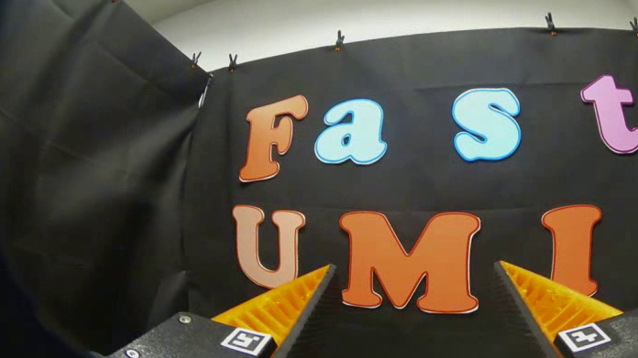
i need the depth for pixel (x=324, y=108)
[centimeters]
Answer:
I'd estimate 97.0 cm.
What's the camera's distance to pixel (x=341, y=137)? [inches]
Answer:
Pixel (x=341, y=137) sits about 35.0 in away.
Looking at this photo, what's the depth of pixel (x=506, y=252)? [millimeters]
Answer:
Around 572 mm.
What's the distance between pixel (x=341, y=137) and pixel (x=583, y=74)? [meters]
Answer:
approx 0.788 m
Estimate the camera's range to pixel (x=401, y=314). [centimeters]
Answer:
Roughly 66.0 cm.
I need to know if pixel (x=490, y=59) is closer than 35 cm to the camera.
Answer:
No.
